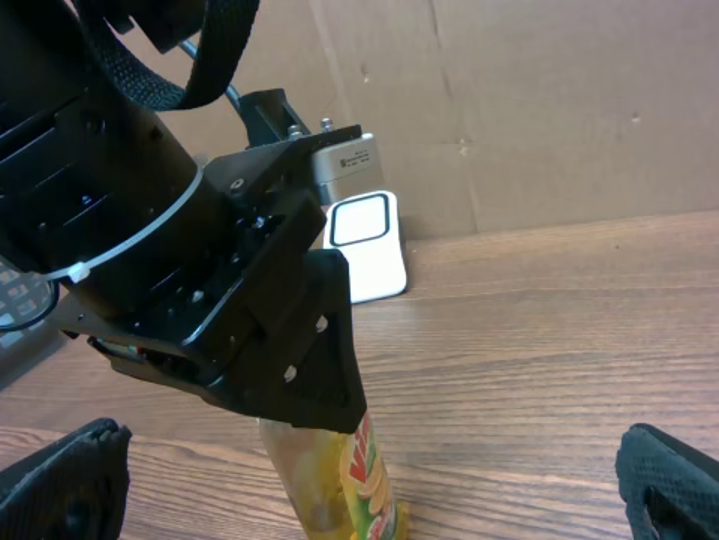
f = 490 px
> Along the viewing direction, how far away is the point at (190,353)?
Approx. 0.130 meters.
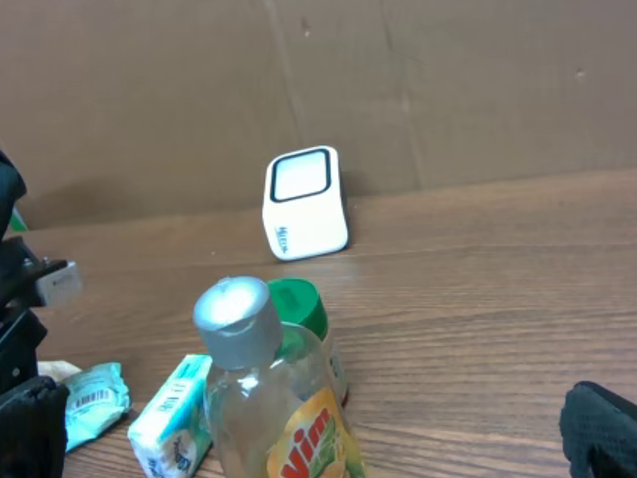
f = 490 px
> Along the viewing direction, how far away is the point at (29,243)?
Approx. 0.891 meters.
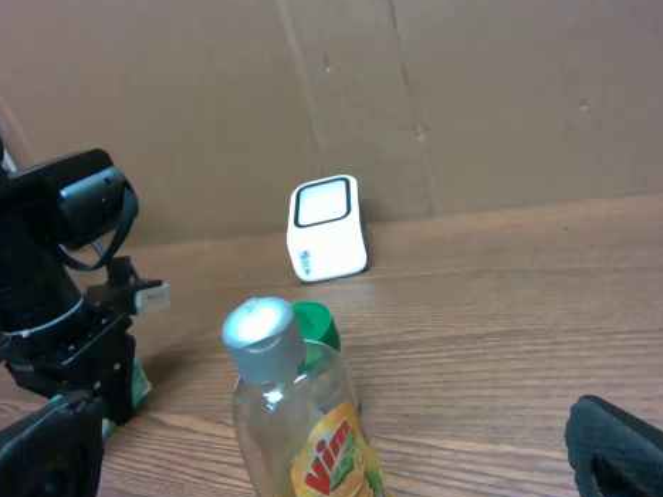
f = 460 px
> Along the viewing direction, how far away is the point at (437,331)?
Approx. 0.409 meters.
